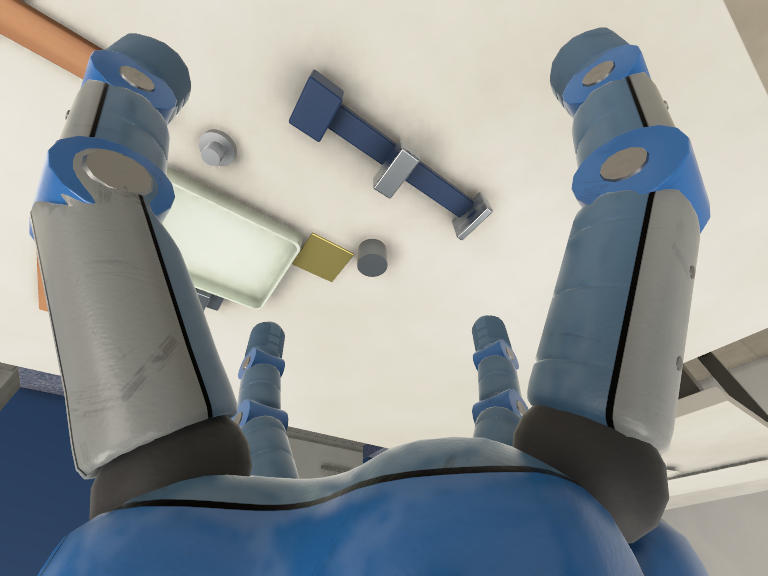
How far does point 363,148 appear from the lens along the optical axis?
0.863 feet

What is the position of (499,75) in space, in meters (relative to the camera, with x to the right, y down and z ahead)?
(0.088, -0.161, 0.243)

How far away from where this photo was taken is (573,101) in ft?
0.252

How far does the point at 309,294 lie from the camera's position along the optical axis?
1.319 feet

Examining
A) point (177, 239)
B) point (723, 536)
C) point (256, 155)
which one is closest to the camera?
point (256, 155)

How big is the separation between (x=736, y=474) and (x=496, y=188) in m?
1.426

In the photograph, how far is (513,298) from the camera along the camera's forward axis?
1.377 feet

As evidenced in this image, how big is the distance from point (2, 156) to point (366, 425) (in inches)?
25.58

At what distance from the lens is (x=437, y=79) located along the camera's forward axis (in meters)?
0.243

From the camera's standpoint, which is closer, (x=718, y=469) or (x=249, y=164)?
(x=249, y=164)

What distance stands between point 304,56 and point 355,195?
11.4 centimetres

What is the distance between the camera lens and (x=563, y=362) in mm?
47

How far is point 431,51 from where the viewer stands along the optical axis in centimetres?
23.1

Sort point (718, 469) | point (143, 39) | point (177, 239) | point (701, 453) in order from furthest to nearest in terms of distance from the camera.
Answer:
point (718, 469) → point (701, 453) → point (177, 239) → point (143, 39)

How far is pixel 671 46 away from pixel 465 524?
0.350 m

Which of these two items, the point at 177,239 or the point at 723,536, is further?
the point at 723,536

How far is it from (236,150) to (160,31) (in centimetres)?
8.4

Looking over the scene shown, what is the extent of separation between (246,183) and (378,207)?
125 mm

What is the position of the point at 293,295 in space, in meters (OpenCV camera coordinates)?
(-0.114, 0.009, 0.402)

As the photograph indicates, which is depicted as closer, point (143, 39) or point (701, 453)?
point (143, 39)

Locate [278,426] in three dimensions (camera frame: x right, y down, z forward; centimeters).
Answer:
(-4.0, 5.3, 12.2)

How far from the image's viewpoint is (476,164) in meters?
0.291

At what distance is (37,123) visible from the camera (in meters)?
0.256
